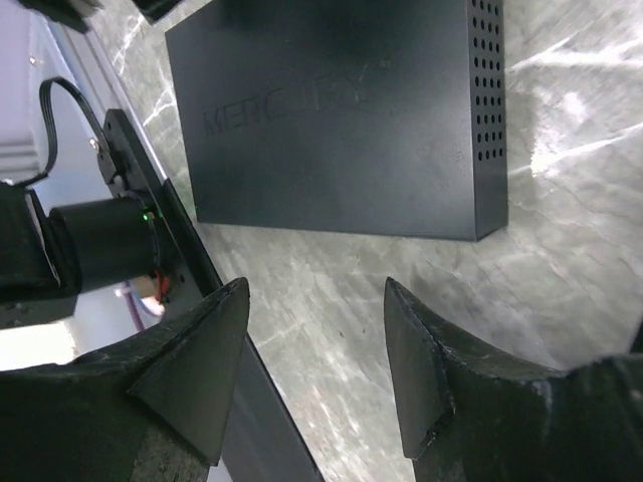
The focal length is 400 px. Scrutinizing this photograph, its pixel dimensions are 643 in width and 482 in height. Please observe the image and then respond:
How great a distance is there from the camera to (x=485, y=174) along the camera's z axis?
112mm

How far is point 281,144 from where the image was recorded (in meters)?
0.156

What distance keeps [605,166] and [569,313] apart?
0.046m

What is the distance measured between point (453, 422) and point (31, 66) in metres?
0.568

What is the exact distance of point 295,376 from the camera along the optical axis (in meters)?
0.232

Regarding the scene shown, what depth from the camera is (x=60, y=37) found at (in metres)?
0.363

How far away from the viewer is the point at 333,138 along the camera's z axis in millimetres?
138

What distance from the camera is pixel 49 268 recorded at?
22.8cm

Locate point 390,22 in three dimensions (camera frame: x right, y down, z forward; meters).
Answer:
(0.018, -0.063, 0.114)

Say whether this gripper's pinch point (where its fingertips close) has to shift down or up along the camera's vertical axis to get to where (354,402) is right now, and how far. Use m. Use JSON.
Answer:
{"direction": "down", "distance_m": 0.065}

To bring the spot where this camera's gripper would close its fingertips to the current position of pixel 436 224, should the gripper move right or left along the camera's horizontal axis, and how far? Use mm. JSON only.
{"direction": "right", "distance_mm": 37}

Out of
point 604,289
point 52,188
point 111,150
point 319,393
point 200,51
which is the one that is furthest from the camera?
point 52,188

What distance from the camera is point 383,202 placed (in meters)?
0.130

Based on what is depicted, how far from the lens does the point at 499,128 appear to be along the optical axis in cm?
11.7

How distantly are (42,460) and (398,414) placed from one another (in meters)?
0.090

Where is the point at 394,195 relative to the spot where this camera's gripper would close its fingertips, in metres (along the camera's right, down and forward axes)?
(0.026, -0.032, -0.023)

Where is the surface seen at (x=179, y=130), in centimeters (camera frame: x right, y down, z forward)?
(-9.9, -7.2, 26.1)

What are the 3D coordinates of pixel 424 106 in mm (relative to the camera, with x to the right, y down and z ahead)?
(27, -38, 112)

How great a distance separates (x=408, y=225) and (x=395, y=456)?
0.127 meters

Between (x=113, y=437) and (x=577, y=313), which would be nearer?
(x=113, y=437)

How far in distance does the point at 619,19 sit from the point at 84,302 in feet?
1.948

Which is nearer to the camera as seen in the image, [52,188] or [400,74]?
[400,74]

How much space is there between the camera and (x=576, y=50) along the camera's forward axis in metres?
0.106

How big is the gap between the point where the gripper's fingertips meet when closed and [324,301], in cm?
5.3

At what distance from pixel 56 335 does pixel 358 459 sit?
630 mm

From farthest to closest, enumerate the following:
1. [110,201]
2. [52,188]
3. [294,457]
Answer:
[52,188], [110,201], [294,457]
